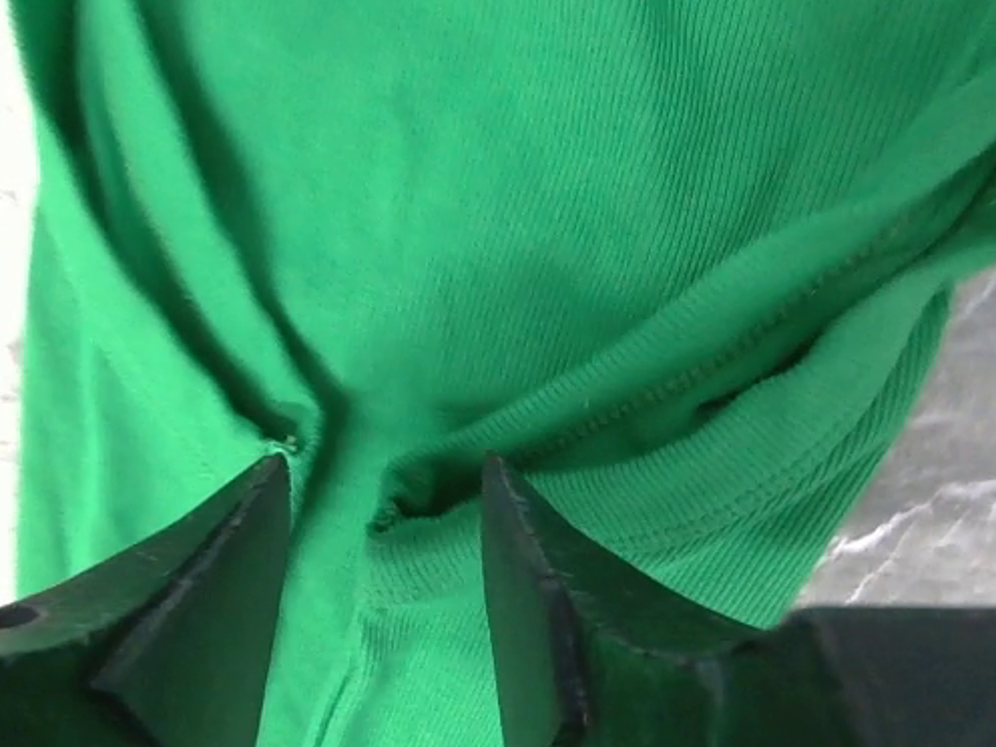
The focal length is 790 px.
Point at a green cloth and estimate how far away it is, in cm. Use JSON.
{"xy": [609, 193], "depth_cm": 15.2}
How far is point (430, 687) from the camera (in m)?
0.190
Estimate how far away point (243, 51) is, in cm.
16.4
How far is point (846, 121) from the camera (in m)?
0.140
